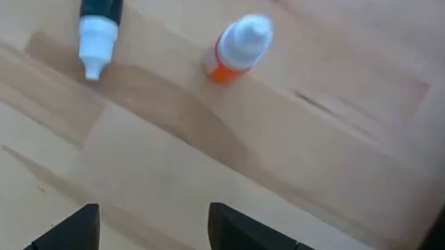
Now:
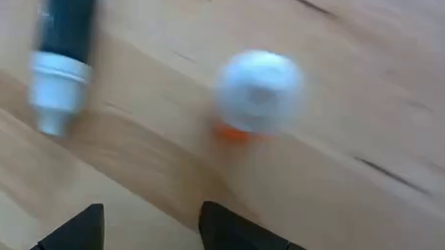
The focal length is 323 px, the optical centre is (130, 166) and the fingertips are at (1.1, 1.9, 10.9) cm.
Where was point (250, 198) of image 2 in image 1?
[235, 125]
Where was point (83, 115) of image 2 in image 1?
[110, 65]
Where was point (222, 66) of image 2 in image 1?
[210, 33]
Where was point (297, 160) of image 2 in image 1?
[262, 97]
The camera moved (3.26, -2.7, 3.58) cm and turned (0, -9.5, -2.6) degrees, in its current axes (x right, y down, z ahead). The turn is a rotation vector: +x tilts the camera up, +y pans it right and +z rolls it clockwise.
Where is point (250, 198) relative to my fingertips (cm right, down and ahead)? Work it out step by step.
Match in image 1: (235, 125)
Lens distortion: small
With the camera's turn undone = (235, 125) rotated by (0, 9.5, 2.6) degrees = (300, 128)
Parallax in y = 128 - 198 = -70 px
Pixels from centre = 128 - 166 = -38 px
Depth = (focal length * move down - pixels from centre * move ahead) / parallax = (323 * (-2.7) - (-38) * 3.58) / (-70) = (-872.1 - (-136.04)) / (-70) = -736.06 / (-70) = 10.5 cm
Right of the camera = (x - centre x) * depth / focal length = (250 - 130) * 10.5 / 323 = 3.9 cm
Down from the camera = (y - centre y) * depth / focal length = (198 - 166) * 10.5 / 323 = 1.0 cm
From the fingertips = (right, down, depth) - fingertips = (3.9, 1.0, 10.5) - (1.1, 1.9, 10.9) = (2.8, -0.9, -0.4) cm
Between the fingers? maybe
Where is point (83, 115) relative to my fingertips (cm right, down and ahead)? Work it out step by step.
Match in image 1: (110, 65)
Lens distortion: small
With the camera's turn undone = (110, 65) rotated by (0, 9.5, 2.6) degrees = (168, 65)
Parallax in x = 168 - 83 = 85 px
Pixels from centre = 168 - 130 = 38 px
Depth = (focal length * move right - pixels from centre * move ahead) / parallax = (323 * 3.26 - 38 * 3.58) / 85 = (1052.98 - 136.04) / 85 = 916.94 / 85 = 10.8 cm
Right of the camera = (x - centre x) * depth / focal length = (83 - 130) * 10.8 / 323 = -1.6 cm
Down from the camera = (y - centre y) * depth / focal length = (115 - 166) * 10.8 / 323 = -1.7 cm
From the fingertips = (right, down, depth) - fingertips = (-1.6, -1.7, 10.8) - (1.1, 1.9, 10.9) = (-2.7, -3.6, -0.1) cm
Between the fingers? no
